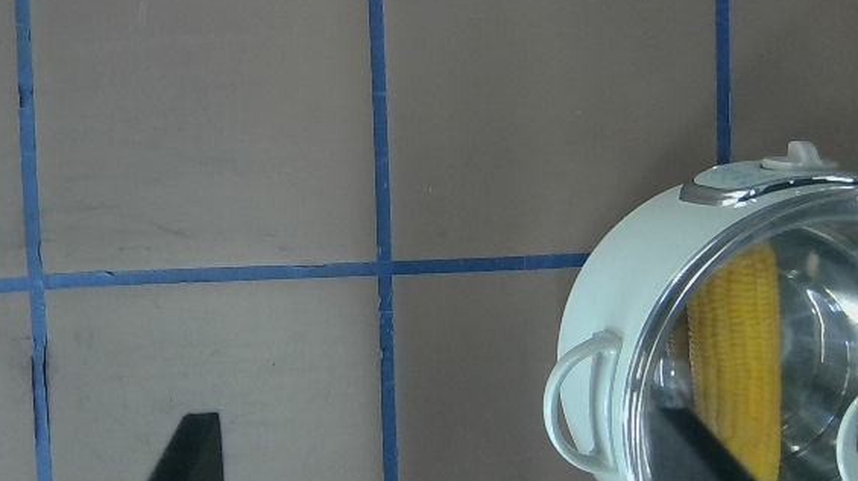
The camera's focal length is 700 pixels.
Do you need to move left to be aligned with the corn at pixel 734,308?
No.
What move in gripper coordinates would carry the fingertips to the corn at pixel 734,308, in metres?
In the end effector's own frame, reaching the corn at pixel 734,308 takes a move of 0.191 m right, 0.044 m down and 0.234 m forward.
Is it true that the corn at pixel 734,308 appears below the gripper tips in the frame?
No.
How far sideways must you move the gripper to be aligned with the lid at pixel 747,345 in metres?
To line the gripper up with the lid at pixel 747,345, it needs to move 0.199 m right.
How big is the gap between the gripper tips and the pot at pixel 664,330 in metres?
The distance from the fingertips to the pot at pixel 664,330 is 0.249 m.
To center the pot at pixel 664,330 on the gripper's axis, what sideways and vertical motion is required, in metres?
In the gripper's own frame, pointing the fingers straight at the pot at pixel 664,330 calls for a shift of 0.138 m right and 0.046 m down.
